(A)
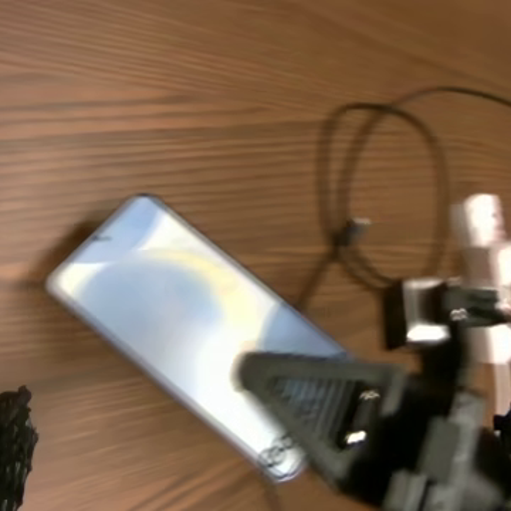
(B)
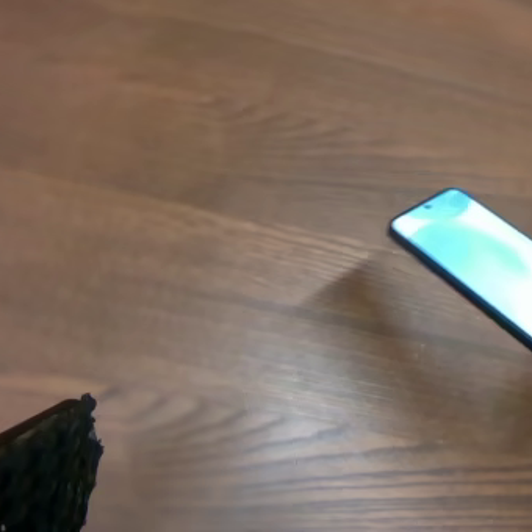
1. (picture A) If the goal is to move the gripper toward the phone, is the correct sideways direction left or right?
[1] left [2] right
1
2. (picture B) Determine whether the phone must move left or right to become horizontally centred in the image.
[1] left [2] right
1
